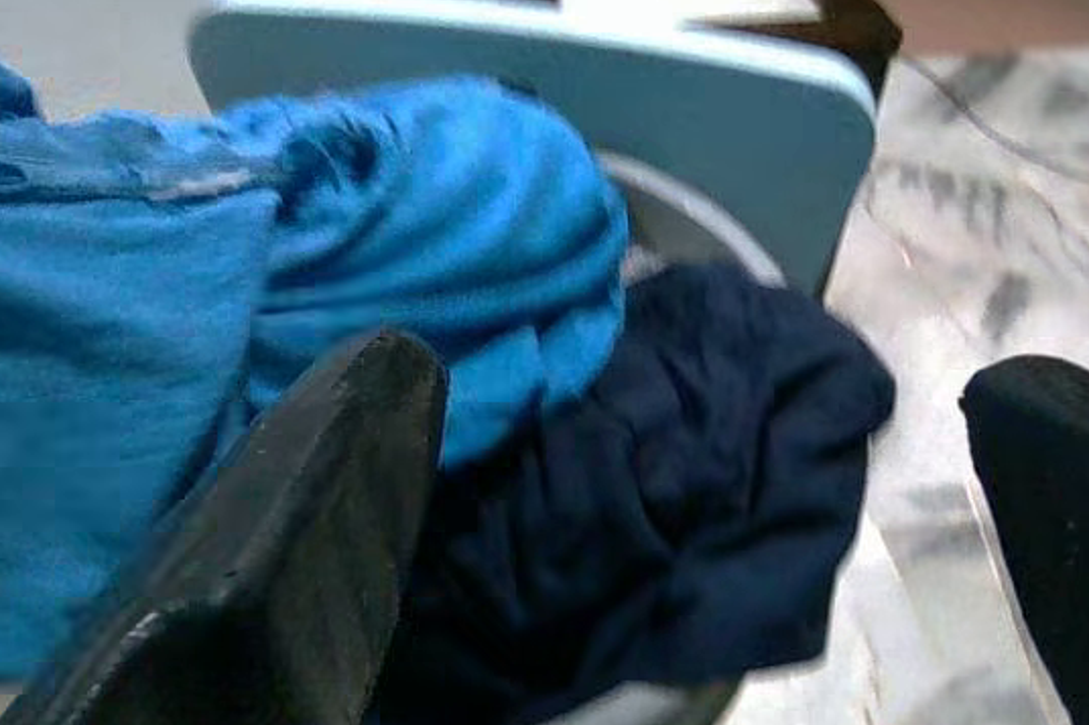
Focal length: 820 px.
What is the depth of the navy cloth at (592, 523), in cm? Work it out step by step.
Real span ≈ 14.2 cm
Opposite edges: (446, 478), (830, 597)
Span in the image = sqrt((830 - 446)^2 + (597 - 478)^2) = 402 px
Depth = focal length * real span / span in the image = 820 * 14.2 / 402 = 29.0 cm
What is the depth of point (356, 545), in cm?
7.4
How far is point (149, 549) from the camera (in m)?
0.060
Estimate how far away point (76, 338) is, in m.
0.223
